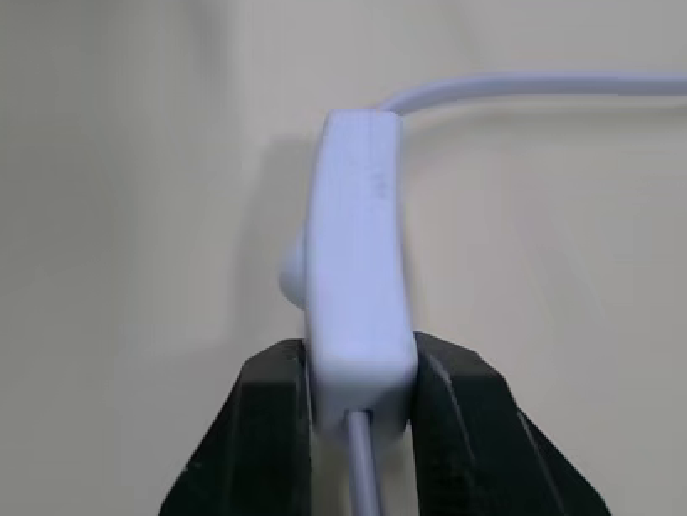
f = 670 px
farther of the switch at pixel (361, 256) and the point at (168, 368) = the point at (168, 368)
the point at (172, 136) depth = 152 millimeters
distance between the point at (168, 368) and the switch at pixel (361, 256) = 46 millimeters
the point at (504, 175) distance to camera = 155 millimeters
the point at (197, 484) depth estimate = 65 millimeters
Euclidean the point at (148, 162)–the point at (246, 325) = 47 millimeters
